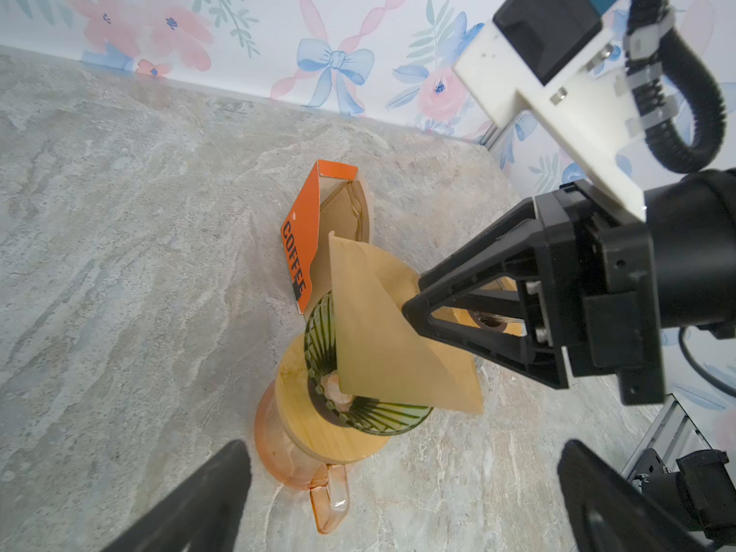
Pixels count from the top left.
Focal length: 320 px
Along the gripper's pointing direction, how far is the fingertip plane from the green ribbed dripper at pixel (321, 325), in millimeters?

~95 millimeters

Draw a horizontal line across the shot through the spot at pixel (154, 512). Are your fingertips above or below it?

above

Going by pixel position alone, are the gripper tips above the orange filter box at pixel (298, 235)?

no

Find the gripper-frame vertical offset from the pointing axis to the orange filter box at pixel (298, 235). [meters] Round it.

down by 0.04 meters

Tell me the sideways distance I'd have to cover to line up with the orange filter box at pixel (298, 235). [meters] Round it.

left by 0.12 meters

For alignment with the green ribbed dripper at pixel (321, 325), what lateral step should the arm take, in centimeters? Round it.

left by 5 centimeters

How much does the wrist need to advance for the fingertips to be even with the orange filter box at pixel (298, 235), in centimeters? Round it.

~28 centimeters

